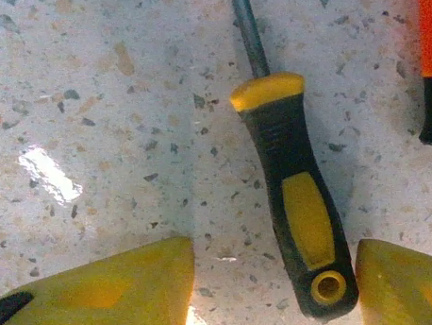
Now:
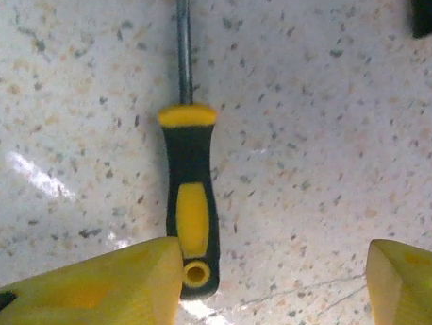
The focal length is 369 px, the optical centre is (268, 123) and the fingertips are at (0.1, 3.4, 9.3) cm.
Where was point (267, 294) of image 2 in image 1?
out of view
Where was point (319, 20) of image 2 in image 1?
[318, 104]
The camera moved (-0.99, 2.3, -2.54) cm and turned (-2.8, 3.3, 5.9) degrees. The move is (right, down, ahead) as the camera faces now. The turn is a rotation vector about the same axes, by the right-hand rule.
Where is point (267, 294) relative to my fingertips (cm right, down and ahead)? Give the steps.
Same point in image 1: out of view, so can't triangulate
Estimated depth ≈ 13.3 cm
Right of the camera = (x − centre x) × depth / focal length = (267 − 268) × 13.3 / 369 = 0.0 cm
Down from the camera = (y − centre y) × depth / focal length = (294 − 123) × 13.3 / 369 = 6.2 cm
Offset = (right, down, depth) − fingertips = (0.0, 6.2, 13.3) − (0.1, 3.4, 9.3) = (-0.1, 2.8, 4.0) cm
Would the fingertips close on that exact spot? no
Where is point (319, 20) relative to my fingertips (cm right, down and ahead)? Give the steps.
Same point in image 1: (318, 104)
Lens distortion: small
Corrected for the turn = (318, 104) rotated by (2.8, -3.3, -5.9) degrees = (294, 82)
Shift in y = 82 − 20 = 62 px
Pixels from centre = 82 − 123 = -41 px
Depth = (focal length × move down − pixels from centre × move ahead) / shift = (369 × 2.3 − (-41) × (-2.54)) / 62 = (848.7 − 104.14) / 62 = 744.56 / 62 = 12.0 cm
Right of the camera = (x − centre x) × depth / focal length = (319 − 268) × 12.0 / 369 = 1.7 cm
Down from the camera = (y − centre y) × depth / focal length = (20 − 123) × 12.0 / 369 = -3.3 cm
Offset = (right, down, depth) − fingertips = (1.7, -3.3, 12.0) − (0.1, 3.4, 9.3) = (1.6, -6.7, 2.7) cm
Would the fingertips close on that exact spot? no
